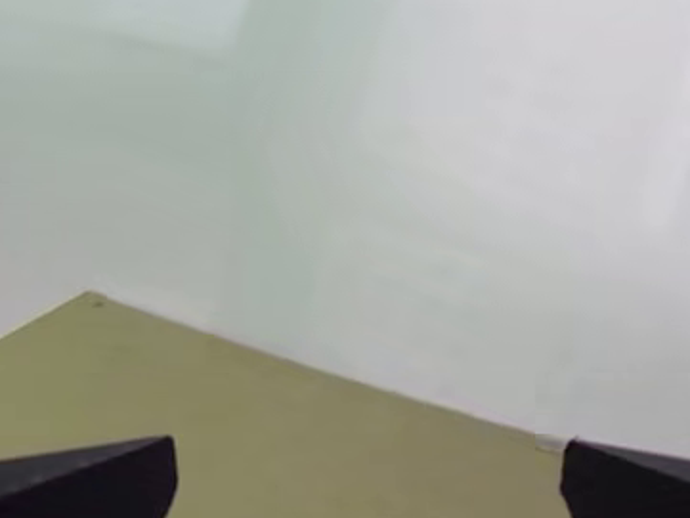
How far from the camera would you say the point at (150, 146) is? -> roughly 55.5 cm
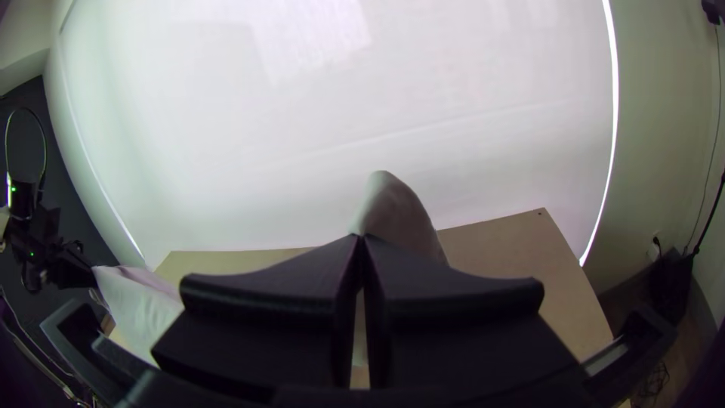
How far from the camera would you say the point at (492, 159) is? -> roughly 49.7 cm
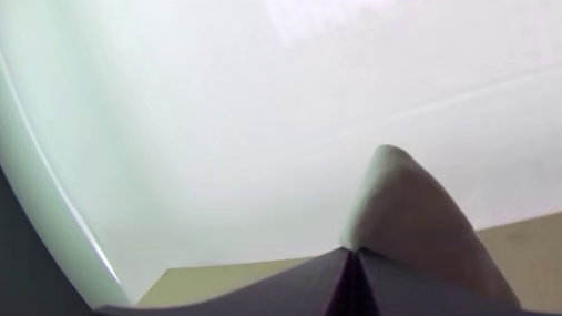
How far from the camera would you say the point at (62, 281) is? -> roughly 157.4 cm
